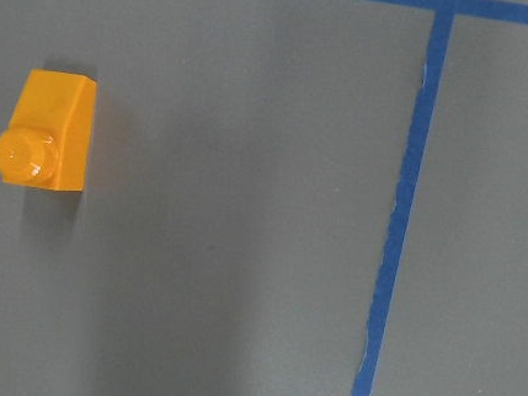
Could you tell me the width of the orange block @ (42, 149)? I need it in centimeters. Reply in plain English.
The orange block @ (42, 149): about 5 cm.

